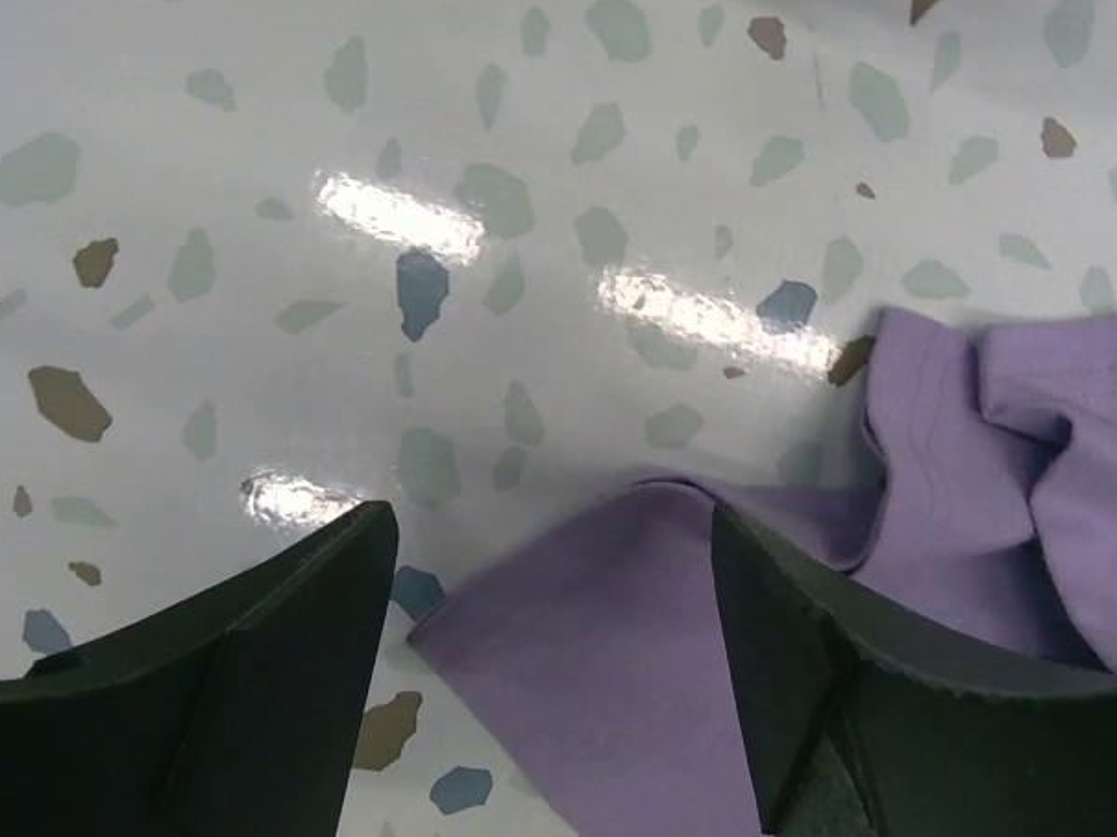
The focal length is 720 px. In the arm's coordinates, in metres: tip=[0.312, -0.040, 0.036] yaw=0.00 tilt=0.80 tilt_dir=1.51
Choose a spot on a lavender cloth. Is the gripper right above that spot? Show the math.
Lavender cloth: pixel (1019, 435)
Going straight down, the gripper lands at: (548, 495)
Offset right in the picture ≈ 0.115 m
Offset up in the picture ≈ 0.015 m
Picture right, in the arm's axes = (cos(yaw), sin(yaw)) = (cos(0.00), sin(0.00)) = (1.000, 0.000)
Picture up, in the arm's axes = (-sin(yaw), cos(yaw)) = (0.000, 1.000)
Move = offset right × picture right + offset up × picture up = 0.115 × (1.000, 0.000) + 0.015 × (0.000, 1.000) = (0.115, 0.015) m
Target = tip + move = (0.312, -0.040) + (0.115, 0.015) = (0.427, -0.025) m
Distance to move = √(0.115² + 0.015²) = 0.116 m
Lined up (within 0.02 m)? 0.116 ≥ 0.02, so no
